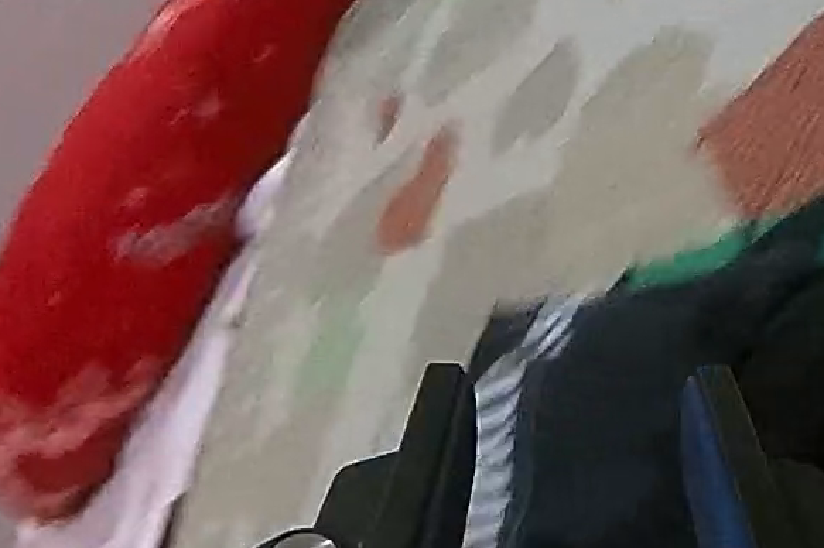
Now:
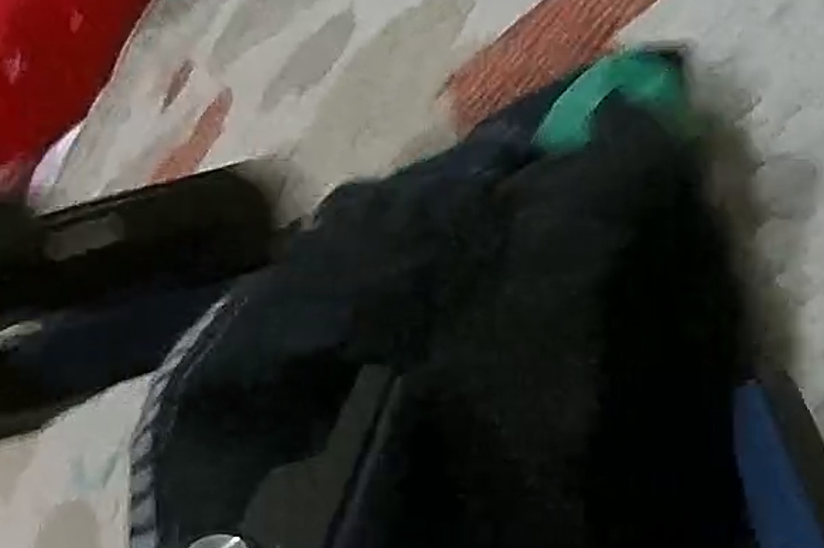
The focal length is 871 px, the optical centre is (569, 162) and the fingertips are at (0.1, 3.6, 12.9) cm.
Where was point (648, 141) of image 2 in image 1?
out of view
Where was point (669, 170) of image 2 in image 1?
out of view
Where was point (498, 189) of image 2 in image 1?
[786, 305]
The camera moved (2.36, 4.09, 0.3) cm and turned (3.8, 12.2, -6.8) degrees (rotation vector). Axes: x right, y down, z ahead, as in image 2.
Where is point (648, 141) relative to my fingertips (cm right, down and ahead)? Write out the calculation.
Match in image 1: out of view, so can't triangulate
Estimated depth: about 16.4 cm
Right of the camera = (x - centre x) * depth / focal length = (648 - 569) * 16.4 / 871 = 1.5 cm
Down from the camera = (y - centre y) * depth / focal length = (141 - 162) * 16.4 / 871 = -0.4 cm
From the fingertips = (right, down, depth) - fingertips = (1.5, -0.4, 16.4) - (0.1, 3.6, 12.9) = (1.4, -4.0, 3.5) cm
Between the fingers? no
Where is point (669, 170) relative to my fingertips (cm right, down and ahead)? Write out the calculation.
Match in image 1: out of view, so can't triangulate
Estimated depth: about 15.9 cm
Right of the camera = (x - centre x) * depth / focal length = (669 - 569) * 15.9 / 871 = 1.8 cm
Down from the camera = (y - centre y) * depth / focal length = (170 - 162) * 15.9 / 871 = 0.1 cm
From the fingertips = (right, down, depth) - fingertips = (1.8, 0.1, 15.9) - (0.1, 3.6, 12.9) = (1.7, -3.5, 3.0) cm
Between the fingers? no
